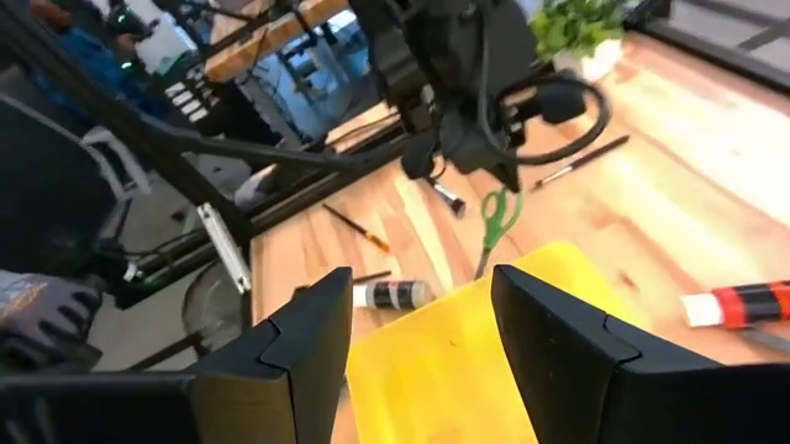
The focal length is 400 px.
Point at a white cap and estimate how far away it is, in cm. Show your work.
Location: (704, 308)
Edges: (700, 293), (704, 325)
Size in the image = sqrt((704 - 700)**2 + (325 - 293)**2) = 32 px
Actual size ~ 2.7 cm
Distance from the camera = focal length * actual size / size in the image = 400 * 2.7 / 32 = 33.8 cm
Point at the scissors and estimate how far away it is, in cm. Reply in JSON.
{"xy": [495, 201], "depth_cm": 54.3}
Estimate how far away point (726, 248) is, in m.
0.385
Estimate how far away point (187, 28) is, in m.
1.561
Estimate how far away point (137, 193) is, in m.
2.075
